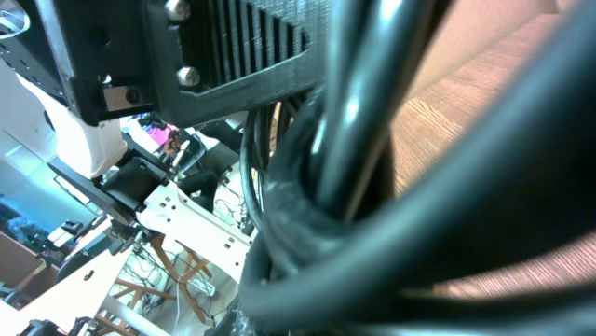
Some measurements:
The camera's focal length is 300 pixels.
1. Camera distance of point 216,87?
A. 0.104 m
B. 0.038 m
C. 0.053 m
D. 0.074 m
A. 0.104 m
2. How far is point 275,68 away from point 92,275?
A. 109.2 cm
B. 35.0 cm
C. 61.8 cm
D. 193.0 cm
D. 193.0 cm
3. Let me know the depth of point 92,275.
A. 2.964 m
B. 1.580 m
B. 1.580 m
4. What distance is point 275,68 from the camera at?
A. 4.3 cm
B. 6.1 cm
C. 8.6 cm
C. 8.6 cm
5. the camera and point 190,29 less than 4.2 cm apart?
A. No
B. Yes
A. No
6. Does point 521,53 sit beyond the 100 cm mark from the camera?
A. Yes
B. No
B. No
